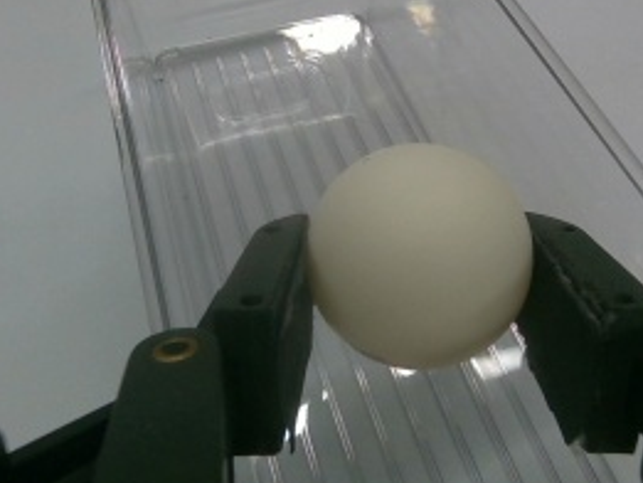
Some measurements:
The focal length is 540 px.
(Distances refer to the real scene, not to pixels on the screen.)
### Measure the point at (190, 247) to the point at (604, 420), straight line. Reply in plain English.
Going straight from the point at (190, 247) to the point at (604, 420) covers 141mm.

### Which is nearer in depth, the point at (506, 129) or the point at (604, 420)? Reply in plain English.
Checking the point at (506, 129) against the point at (604, 420), the one with less depth is the point at (604, 420).

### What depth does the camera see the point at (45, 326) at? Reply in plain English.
Judging by eye, the point at (45, 326) is 173mm from the camera.

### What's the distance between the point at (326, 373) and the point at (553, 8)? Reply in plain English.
The segment joining the point at (326, 373) and the point at (553, 8) has a length of 199mm.

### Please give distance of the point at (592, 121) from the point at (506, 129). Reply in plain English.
A string stretched from the point at (592, 121) to the point at (506, 129) would measure 37mm.

